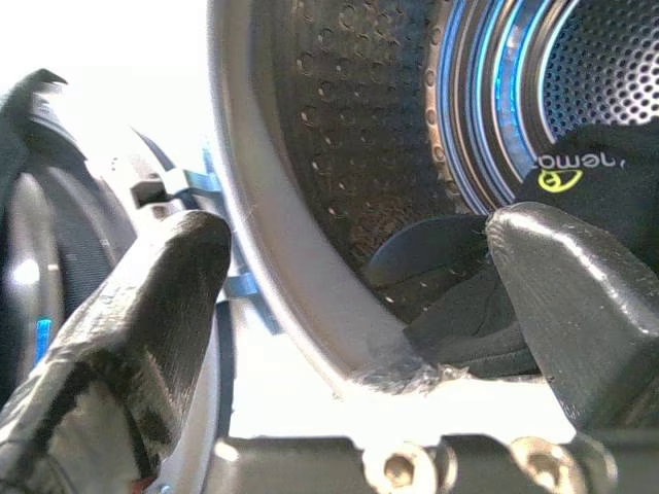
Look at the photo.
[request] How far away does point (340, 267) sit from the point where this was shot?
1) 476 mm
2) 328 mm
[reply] 2)
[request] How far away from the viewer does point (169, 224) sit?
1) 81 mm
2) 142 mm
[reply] 1)
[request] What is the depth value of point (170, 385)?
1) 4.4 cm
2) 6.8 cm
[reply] 2)
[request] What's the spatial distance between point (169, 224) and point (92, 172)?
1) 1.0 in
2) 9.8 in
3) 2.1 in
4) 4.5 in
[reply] 2)
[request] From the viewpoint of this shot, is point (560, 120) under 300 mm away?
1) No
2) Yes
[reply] 1)
